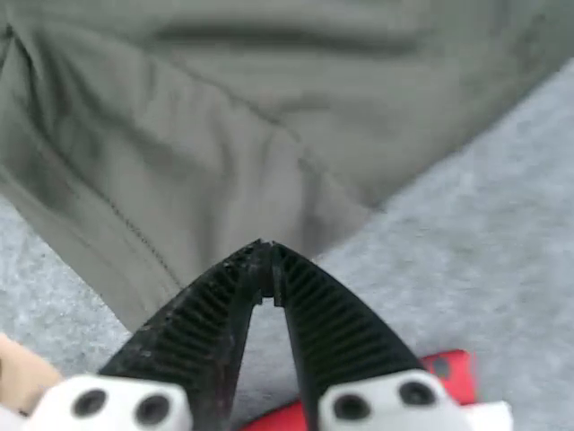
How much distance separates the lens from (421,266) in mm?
183

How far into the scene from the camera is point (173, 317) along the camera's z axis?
98 mm

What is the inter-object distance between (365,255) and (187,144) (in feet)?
0.290

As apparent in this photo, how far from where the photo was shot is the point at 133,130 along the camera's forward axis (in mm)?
150

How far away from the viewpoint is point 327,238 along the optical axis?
17.3 centimetres

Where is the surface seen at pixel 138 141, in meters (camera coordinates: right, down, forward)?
(-0.054, -0.025, 0.152)

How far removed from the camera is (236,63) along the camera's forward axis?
14.4 cm

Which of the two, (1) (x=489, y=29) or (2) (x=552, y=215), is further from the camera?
(2) (x=552, y=215)

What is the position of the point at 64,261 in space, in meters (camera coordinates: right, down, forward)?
(-0.089, 0.021, 0.167)

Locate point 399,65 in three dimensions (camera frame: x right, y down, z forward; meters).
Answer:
(0.043, -0.053, 0.149)

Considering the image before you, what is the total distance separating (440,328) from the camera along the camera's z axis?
0.646ft

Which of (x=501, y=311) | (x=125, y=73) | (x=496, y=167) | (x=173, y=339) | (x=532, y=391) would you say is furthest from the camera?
(x=532, y=391)

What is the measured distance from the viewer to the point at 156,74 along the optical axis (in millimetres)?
144

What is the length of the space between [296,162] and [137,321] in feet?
0.325

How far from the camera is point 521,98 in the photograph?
158 mm

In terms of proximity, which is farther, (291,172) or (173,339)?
(291,172)

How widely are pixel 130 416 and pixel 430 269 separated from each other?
5.79 inches

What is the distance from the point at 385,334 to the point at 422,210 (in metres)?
0.092

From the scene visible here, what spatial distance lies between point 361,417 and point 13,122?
14.8 centimetres

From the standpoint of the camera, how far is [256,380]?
0.199m

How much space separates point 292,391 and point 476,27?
0.178m

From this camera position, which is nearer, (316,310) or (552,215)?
(316,310)

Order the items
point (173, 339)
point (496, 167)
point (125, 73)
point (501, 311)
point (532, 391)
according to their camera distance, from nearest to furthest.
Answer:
point (173, 339) → point (125, 73) → point (496, 167) → point (501, 311) → point (532, 391)
